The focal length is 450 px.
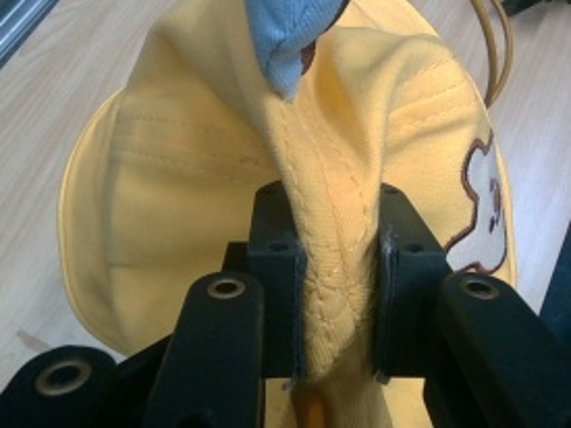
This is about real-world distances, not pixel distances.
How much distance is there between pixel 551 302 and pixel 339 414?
0.456 metres

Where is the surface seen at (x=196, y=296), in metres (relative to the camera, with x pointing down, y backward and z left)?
(0.013, -0.072, 0.014)

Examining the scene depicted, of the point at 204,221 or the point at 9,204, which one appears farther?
the point at 9,204

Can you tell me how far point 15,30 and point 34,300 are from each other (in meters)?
1.174

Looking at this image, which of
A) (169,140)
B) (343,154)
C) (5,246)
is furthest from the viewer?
(5,246)

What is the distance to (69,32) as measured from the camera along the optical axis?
50.1 centimetres

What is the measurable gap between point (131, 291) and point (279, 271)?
0.100 metres

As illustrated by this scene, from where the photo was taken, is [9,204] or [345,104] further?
[9,204]

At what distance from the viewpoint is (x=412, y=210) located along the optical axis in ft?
0.314

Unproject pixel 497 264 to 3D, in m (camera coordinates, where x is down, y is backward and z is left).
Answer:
(0.017, -0.153, -0.072)

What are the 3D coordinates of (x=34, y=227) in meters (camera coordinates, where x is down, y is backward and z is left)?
(0.013, -0.435, 0.243)

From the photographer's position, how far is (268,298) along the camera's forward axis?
0.266 ft

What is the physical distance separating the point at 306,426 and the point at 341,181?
0.159 feet

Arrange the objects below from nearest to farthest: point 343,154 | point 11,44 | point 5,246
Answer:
1. point 343,154
2. point 5,246
3. point 11,44

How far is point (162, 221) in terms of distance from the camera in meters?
0.146

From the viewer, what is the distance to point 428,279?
0.081 m

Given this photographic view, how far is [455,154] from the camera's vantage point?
133mm

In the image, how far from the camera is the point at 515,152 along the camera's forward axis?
18.30 inches

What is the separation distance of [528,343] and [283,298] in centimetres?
3.9

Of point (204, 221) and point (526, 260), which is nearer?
point (204, 221)

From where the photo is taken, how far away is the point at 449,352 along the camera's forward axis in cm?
7.3

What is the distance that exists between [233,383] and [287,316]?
0.027 m

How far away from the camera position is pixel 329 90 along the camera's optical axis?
0.104 m
